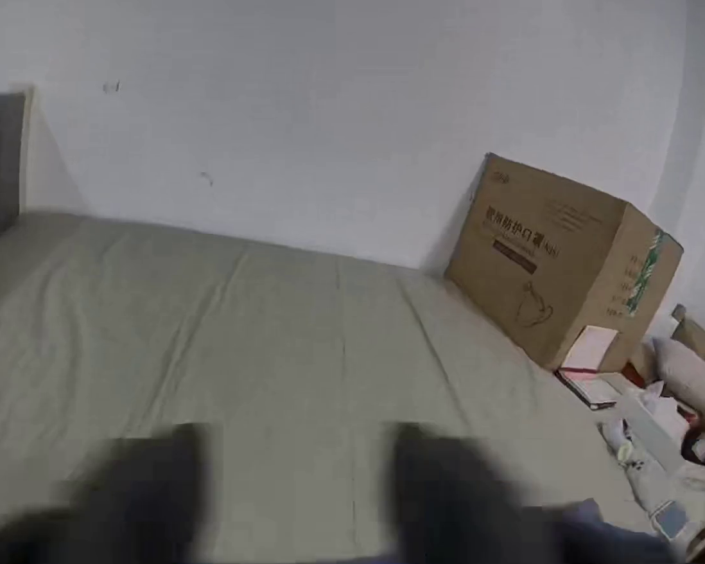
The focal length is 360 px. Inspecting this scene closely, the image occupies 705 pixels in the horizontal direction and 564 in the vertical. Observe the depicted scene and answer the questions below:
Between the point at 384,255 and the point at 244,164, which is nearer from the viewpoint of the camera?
the point at 244,164

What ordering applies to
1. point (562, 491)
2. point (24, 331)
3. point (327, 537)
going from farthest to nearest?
point (562, 491), point (24, 331), point (327, 537)

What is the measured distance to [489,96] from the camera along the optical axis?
1139mm

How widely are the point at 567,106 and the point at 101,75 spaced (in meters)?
1.65

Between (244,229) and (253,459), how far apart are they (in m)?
0.81

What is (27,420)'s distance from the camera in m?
0.30

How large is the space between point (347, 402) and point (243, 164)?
75.9 centimetres

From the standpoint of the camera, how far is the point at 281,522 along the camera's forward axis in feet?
1.10

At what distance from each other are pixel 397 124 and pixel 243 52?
0.52 metres

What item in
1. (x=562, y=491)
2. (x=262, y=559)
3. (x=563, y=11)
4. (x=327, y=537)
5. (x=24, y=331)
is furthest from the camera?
(x=563, y=11)

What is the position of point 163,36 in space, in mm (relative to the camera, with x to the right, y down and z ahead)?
(-494, -684, 760)

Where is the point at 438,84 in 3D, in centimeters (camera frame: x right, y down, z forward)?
(29.9, -63.9, 107.2)

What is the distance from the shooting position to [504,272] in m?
1.13

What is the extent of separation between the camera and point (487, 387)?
29.01 inches

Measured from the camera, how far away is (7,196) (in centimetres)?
65.7

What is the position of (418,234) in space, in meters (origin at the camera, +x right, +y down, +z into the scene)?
(0.240, -0.170, 1.294)

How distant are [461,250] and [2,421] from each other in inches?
54.34

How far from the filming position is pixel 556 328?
915mm

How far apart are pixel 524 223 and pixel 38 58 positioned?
155.6 centimetres

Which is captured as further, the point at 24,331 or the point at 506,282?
the point at 506,282

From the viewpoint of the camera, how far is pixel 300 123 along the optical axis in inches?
39.40

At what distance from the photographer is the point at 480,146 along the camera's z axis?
121.9 centimetres
